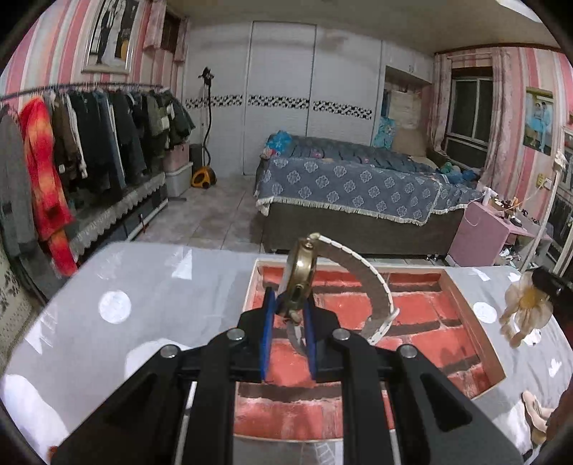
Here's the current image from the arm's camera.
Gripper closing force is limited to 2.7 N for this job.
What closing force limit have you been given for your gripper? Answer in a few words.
2.7 N
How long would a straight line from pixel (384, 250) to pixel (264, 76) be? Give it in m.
2.8m
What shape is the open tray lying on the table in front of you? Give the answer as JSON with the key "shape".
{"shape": "rectangular"}
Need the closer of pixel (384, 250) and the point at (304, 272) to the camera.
the point at (304, 272)
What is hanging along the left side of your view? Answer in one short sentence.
Clothes are hanging from a rail there.
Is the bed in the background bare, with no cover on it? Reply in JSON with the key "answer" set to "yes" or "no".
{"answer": "no"}
